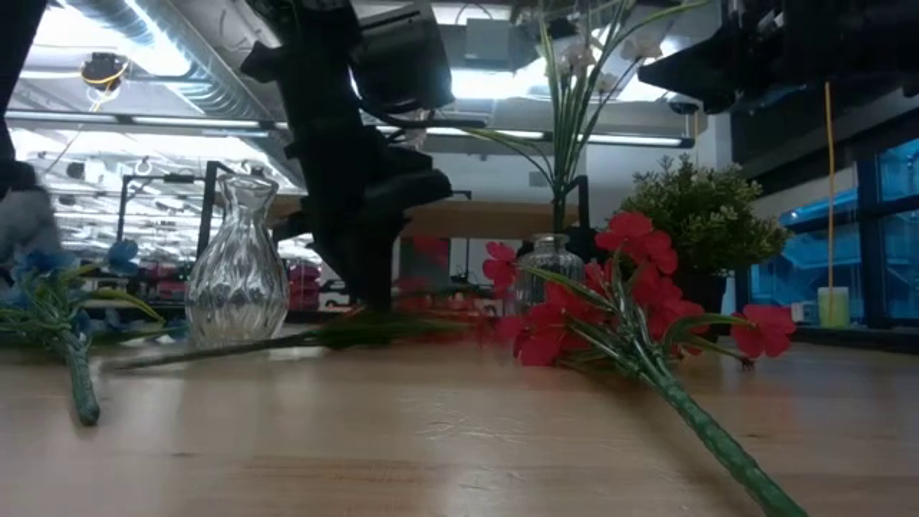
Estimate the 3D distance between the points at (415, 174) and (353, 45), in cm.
12.1
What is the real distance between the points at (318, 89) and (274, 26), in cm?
6.4
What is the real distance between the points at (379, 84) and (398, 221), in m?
0.102
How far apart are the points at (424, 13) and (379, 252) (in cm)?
18.2
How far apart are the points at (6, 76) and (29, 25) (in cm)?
4.9
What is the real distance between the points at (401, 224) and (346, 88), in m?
0.110
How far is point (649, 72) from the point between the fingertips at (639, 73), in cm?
1.0
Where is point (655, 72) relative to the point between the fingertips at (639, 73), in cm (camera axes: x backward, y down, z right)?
1.0, 0.3, 1.0
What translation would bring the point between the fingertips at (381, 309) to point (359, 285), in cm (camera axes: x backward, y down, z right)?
0.8, -2.1, -1.6
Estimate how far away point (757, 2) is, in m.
0.387
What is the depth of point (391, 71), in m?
0.338
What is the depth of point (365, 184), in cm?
31.4
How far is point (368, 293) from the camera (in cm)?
37.5
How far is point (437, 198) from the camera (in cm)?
31.7
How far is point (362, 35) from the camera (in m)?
0.340
